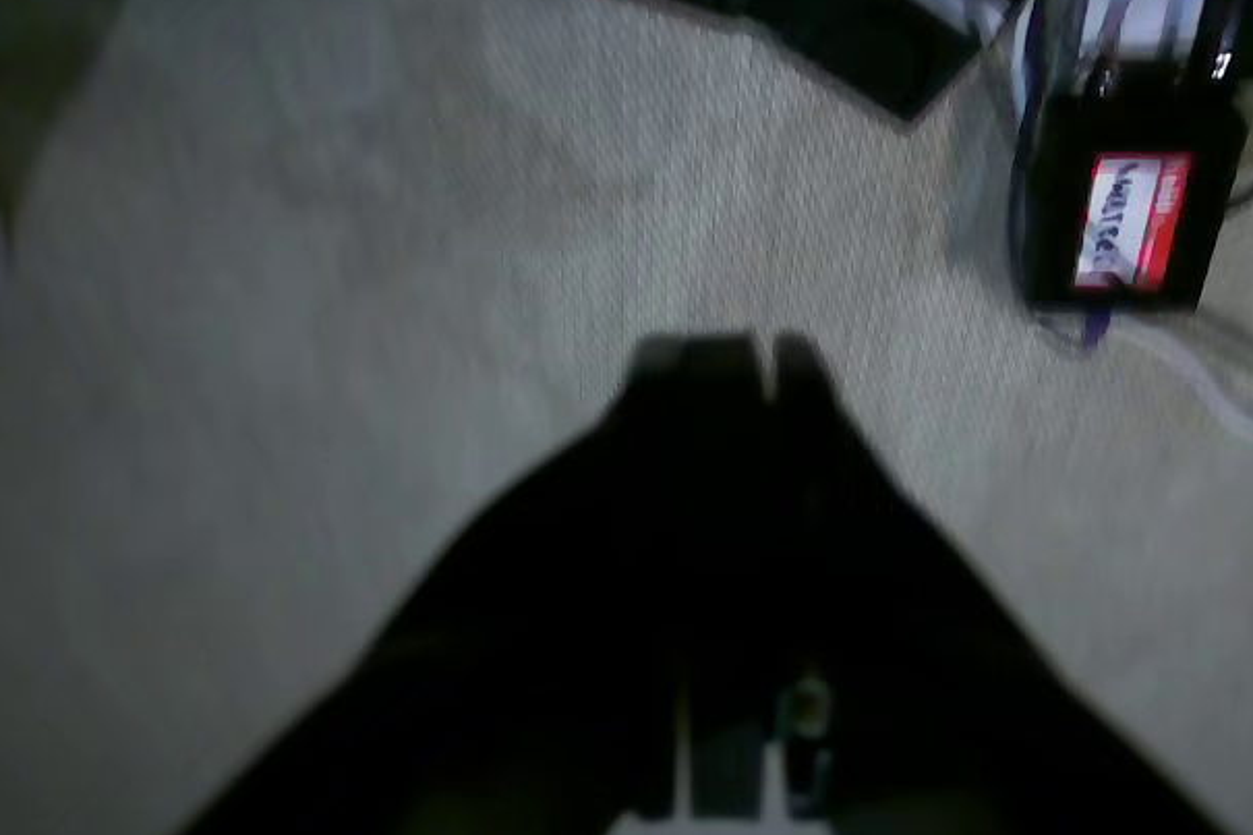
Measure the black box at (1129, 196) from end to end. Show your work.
Actual span ≈ 10.6 cm
Opposite edges: (1024, 196), (1225, 196)
Span in pixels = 1225 − 1024 = 201 px
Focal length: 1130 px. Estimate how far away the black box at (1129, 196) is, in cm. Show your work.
Depth = focal length × actual span / span in pixels = 1130 × 10.6 / 201 = 59.6 cm
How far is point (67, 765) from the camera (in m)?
1.097
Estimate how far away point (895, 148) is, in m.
0.654
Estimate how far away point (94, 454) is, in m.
0.843
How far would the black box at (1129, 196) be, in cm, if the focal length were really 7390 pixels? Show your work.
Depth = focal length × actual span / span in pixels = 7390 × 10.6 / 201 = 389.7 cm
